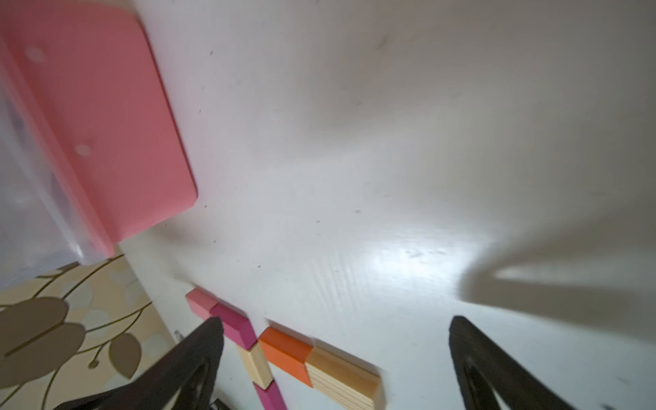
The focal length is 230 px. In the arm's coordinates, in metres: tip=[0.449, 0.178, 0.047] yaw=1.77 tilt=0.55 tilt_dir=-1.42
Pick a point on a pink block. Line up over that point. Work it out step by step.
Pink block: at (274, 395)
Going straight down, the gripper lands at: (370, 275)
Offset right in the image ≈ -0.103 m
Offset up in the image ≈ -0.218 m
Image right, in the arm's axes = (cos(yaw), sin(yaw)) = (cos(1.77), sin(1.77)) = (-0.198, 0.980)
Image up, in the arm's axes = (-sin(yaw), cos(yaw)) = (-0.980, -0.198)
Move = offset right × image right + offset up × image up = -0.103 × (-0.198, 0.980) + (-0.218) × (-0.980, -0.198) = (0.234, -0.058) m
Target = tip + move = (0.449, 0.178) + (0.234, -0.058) = (0.683, 0.120) m
Length of the move = √(0.234² + (-0.058)²) = 0.241 m
Lined up before the move (within 0.02 m)? 0.241 ≥ 0.02, so no
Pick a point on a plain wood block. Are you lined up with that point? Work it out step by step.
Plain wood block: at (254, 357)
Going straight down, the gripper lands at: (370, 275)
Offset right in the image ≈ -0.120 m
Offset up in the image ≈ -0.160 m
Image right, in the arm's axes = (cos(yaw), sin(yaw)) = (cos(1.77), sin(1.77)) = (-0.198, 0.980)
Image up, in the arm's axes = (-sin(yaw), cos(yaw)) = (-0.980, -0.198)
Move = offset right × image right + offset up × image up = -0.120 × (-0.198, 0.980) + (-0.160) × (-0.980, -0.198) = (0.181, -0.086) m
Target = tip + move = (0.449, 0.178) + (0.181, -0.086) = (0.630, 0.092) m
Length of the move = √(0.181² + (-0.086)²) = 0.200 m
Lined up (within 0.02 m)? 0.200 ≥ 0.02, so no
